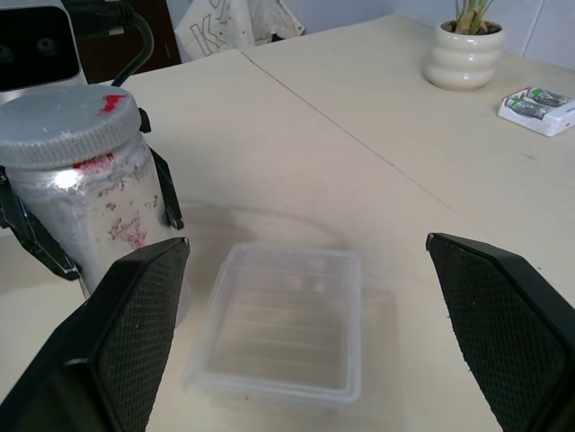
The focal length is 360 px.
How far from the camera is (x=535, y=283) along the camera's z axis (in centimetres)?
6.6

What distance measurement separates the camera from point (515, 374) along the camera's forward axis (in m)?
0.065

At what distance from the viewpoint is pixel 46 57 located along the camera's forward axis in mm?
155

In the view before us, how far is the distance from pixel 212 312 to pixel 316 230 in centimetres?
11.8

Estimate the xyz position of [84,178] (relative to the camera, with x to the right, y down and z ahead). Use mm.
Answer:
(-67, -12, 119)

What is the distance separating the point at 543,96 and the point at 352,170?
282mm

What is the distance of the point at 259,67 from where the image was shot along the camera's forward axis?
641mm

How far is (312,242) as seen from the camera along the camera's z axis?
1.035ft

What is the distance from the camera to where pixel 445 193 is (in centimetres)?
35.4

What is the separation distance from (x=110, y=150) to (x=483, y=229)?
30.8 centimetres

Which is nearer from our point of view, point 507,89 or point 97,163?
point 97,163

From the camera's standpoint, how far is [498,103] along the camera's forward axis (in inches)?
19.23

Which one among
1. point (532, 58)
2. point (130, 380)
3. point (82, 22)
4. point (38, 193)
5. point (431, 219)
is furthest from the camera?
point (532, 58)

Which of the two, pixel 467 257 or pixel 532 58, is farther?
pixel 532 58

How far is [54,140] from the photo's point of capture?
4.29 inches

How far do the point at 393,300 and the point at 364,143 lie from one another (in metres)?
0.225

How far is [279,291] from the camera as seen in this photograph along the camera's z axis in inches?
10.99

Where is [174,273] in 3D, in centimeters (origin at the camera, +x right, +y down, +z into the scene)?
(-2.8, 1.5, 9.1)

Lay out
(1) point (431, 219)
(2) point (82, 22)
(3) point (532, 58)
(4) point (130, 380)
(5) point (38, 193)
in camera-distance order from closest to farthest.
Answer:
(4) point (130, 380) < (5) point (38, 193) < (2) point (82, 22) < (1) point (431, 219) < (3) point (532, 58)

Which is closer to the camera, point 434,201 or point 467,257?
point 467,257

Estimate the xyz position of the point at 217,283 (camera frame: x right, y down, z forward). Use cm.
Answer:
(-5.3, 5.7, 28.6)

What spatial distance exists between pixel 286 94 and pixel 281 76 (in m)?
0.072

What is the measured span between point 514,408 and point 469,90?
55.5 cm
